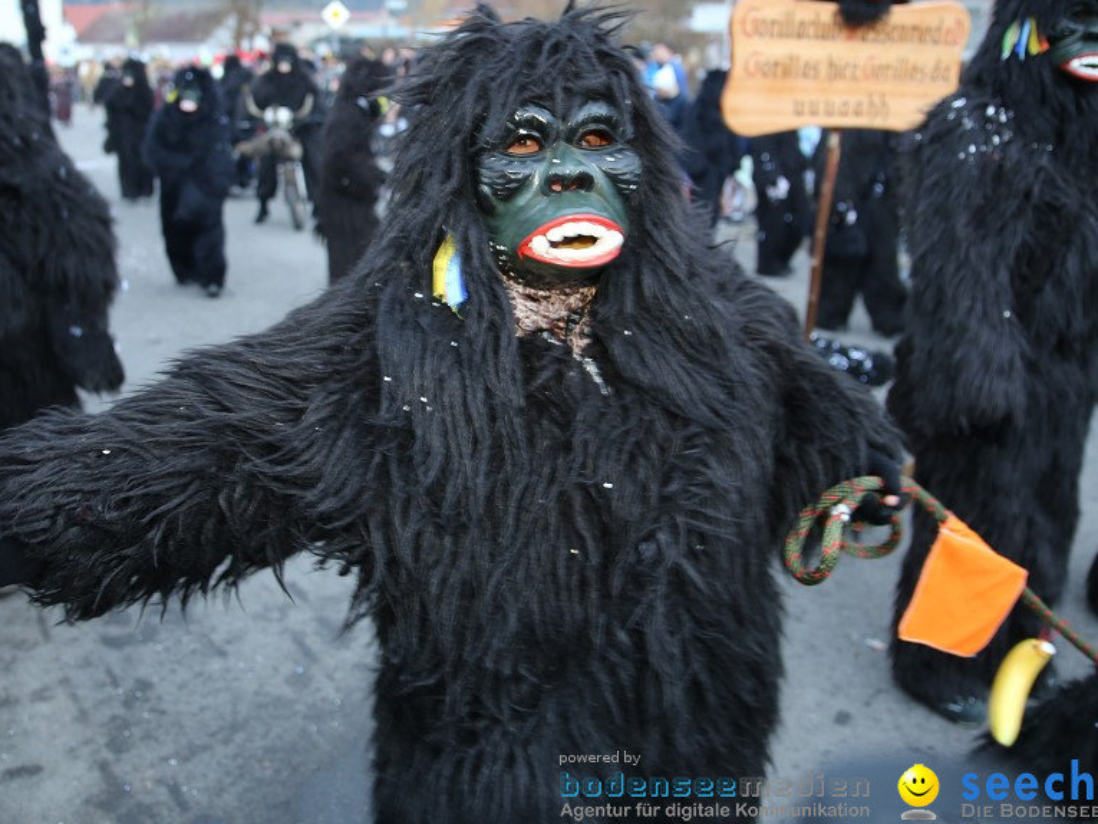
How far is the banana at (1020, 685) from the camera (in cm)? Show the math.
Opposite edges: (1039, 638), (993, 740)
True size ≈ 28.9 cm
Size in pixels = sqrt((1039 - 993)^2 + (740 - 638)^2) = 112 px
Focal length ≈ 980 px
Depth = focal length * true size / size in pixels = 980 * 28.9 / 112 = 252.9 cm
